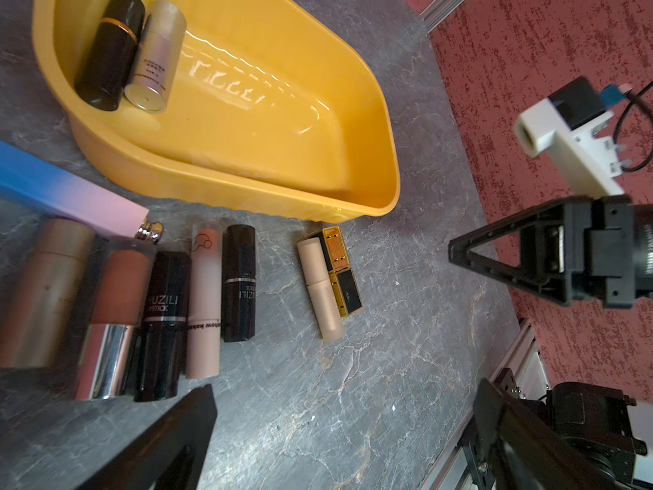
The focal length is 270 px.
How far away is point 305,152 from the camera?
28.4cm

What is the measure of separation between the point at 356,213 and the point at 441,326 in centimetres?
24.4

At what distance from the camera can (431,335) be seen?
0.35 metres

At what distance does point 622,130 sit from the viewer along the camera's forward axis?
0.47 metres

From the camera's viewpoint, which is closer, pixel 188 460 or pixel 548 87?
pixel 188 460

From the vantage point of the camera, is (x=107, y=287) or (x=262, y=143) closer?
(x=107, y=287)

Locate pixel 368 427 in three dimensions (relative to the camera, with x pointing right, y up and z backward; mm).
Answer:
(40, -160, -255)

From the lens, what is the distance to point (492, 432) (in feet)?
0.27

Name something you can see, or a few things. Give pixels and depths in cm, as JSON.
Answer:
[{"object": "blue-to-pink carton", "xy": [50, 184], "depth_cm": 14.5}, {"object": "beige tube", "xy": [323, 293], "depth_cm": 24.0}]

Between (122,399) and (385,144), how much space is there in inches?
10.71

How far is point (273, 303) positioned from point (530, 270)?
19.6 cm

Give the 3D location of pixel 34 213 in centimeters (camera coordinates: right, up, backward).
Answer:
(-15.2, 1.5, -15.5)

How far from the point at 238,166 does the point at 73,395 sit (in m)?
0.17

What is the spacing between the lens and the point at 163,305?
163 mm

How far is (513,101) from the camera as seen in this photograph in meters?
0.59

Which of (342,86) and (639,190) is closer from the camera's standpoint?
(342,86)

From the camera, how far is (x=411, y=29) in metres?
0.58

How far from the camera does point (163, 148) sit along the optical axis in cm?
19.8
